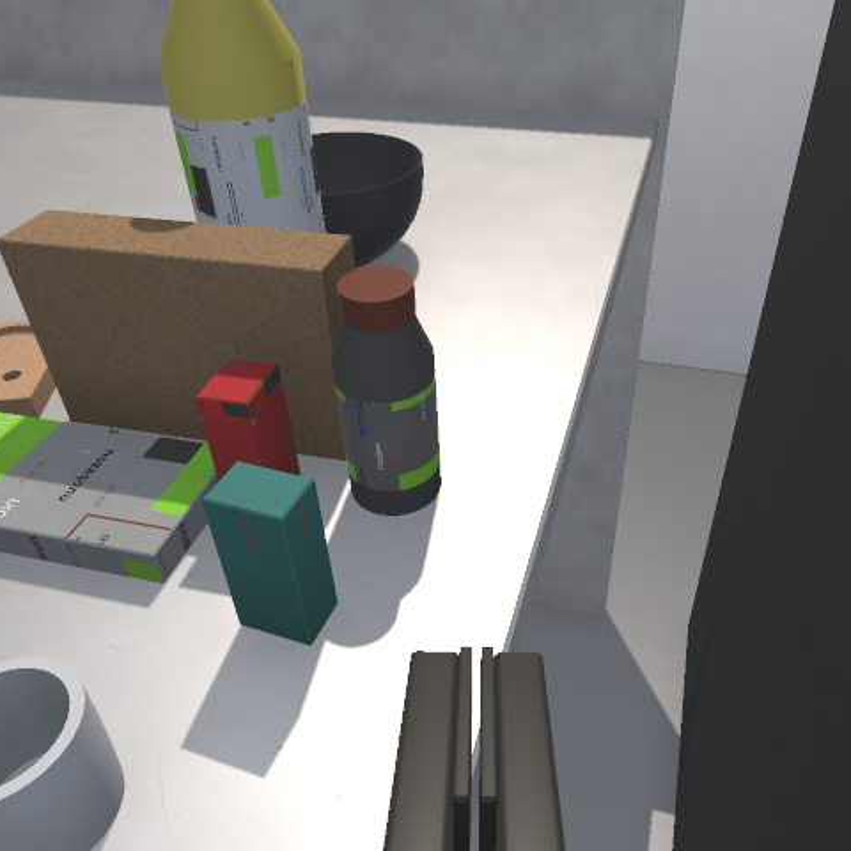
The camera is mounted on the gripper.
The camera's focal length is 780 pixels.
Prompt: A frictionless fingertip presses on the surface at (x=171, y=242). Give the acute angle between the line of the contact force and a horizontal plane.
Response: ~90 degrees.

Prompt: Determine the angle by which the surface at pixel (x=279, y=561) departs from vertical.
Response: ~0 degrees.

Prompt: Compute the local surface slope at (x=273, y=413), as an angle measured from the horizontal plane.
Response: ~90 degrees.

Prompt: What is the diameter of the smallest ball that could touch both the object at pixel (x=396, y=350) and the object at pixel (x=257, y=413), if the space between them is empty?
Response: ~26 millimeters.

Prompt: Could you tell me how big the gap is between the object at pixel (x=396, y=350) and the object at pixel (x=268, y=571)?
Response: ~52 millimeters.

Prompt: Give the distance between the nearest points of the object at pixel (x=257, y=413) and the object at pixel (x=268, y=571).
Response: ~39 millimeters.

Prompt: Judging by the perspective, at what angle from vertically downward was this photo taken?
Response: ~53 degrees.

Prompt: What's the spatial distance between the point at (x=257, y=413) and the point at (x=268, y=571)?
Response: ~75 millimeters.

